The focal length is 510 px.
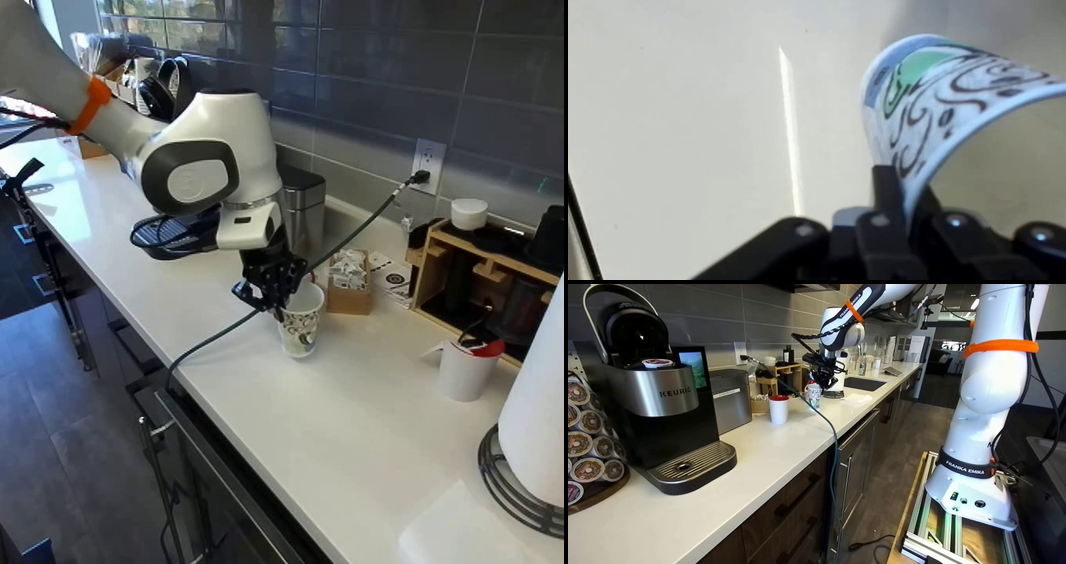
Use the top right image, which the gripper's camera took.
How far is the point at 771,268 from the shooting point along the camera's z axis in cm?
10.6

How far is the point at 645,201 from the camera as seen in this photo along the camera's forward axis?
0.928ft

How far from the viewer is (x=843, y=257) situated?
0.12m

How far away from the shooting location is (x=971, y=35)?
0.28 metres

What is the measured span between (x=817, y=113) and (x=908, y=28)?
6.5 centimetres

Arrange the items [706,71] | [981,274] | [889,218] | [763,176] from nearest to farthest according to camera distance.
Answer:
[981,274]
[889,218]
[706,71]
[763,176]

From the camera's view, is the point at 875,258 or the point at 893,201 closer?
the point at 875,258

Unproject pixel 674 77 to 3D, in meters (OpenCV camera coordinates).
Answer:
(-0.072, -0.032, 0.257)

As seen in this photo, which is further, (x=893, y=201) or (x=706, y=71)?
(x=706, y=71)

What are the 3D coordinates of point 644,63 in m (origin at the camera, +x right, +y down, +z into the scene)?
(-0.085, -0.038, 0.251)

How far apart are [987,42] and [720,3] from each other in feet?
0.47

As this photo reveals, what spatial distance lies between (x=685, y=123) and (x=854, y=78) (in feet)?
0.31

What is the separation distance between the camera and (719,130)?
27.4cm

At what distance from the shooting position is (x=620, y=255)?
0.967 feet

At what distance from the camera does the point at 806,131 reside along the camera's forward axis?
0.934 ft

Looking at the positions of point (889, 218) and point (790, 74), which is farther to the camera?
point (790, 74)

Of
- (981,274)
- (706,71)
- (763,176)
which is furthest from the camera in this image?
(763,176)

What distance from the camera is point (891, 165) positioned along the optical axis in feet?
0.55

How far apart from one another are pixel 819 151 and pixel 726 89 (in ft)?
0.21

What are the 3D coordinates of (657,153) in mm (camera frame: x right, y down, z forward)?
(-85, 7, 272)

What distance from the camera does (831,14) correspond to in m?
0.26

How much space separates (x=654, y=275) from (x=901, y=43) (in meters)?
0.20

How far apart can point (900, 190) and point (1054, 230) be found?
4.4 centimetres
